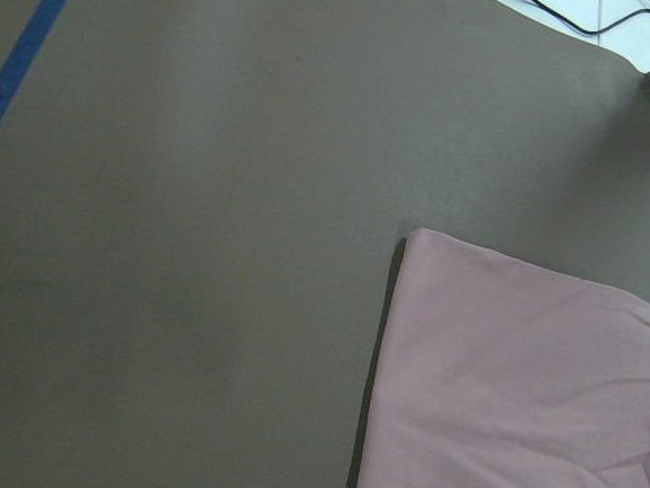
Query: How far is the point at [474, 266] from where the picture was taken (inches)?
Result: Close to 13.0 inches.
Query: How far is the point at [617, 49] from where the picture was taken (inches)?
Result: Close to 24.6 inches.
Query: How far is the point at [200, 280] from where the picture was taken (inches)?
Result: Close to 11.1 inches.
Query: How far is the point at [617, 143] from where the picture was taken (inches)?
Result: Close to 16.1 inches.
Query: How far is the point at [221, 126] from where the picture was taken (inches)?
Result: Close to 12.4 inches.
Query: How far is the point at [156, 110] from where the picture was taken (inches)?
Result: Close to 12.0 inches.
